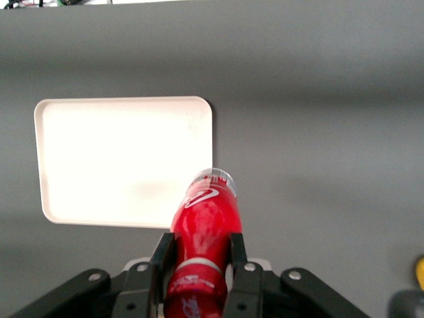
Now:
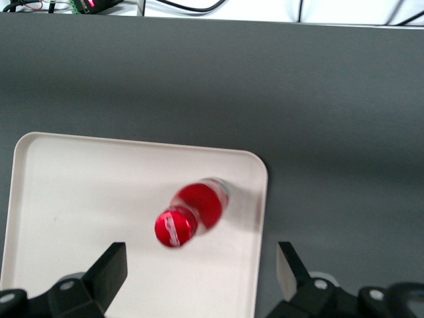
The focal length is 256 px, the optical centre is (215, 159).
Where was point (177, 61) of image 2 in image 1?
[141, 36]
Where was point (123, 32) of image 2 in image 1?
[98, 17]
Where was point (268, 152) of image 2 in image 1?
[212, 96]
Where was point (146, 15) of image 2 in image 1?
[113, 1]
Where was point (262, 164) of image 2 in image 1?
[208, 105]
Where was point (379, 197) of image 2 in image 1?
[290, 120]
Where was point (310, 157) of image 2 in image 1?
[241, 97]
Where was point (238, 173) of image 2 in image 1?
[193, 113]
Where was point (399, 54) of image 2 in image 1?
[298, 15]
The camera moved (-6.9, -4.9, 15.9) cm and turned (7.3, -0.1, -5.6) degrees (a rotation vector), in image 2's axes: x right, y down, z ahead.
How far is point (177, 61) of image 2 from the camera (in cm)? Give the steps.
In image 1: (141, 36)
Lens distortion: small
Without the rotation = (141, 36) rotated by (-7.3, 0.1, 5.6) degrees = (155, 68)
Parallax in x = 155 - 177 = -22 px
Pixels from centre = 155 - 215 = -60 px
Depth = (focal length · move right - pixels from centre · move ahead) / parallax = (256 · (-6.9) - (-60) · 15.9) / (-22) = (-1766.4 - (-954)) / (-22) = -812.4 / (-22) = 36.9 cm
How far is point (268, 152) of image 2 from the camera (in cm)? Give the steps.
In image 1: (212, 96)
Lens distortion: small
Without the rotation = (212, 96) rotated by (-7.3, 0.1, 5.6) degrees = (217, 130)
Parallax in x = 217 - 268 = -51 px
Pixels from centre = 217 - 215 = 2 px
Depth = (focal length · move right - pixels from centre · move ahead) / parallax = (256 · (-6.9) - 2 · 15.9) / (-51) = (-1766.4 - 31.8) / (-51) = -1798.2 / (-51) = 35.3 cm
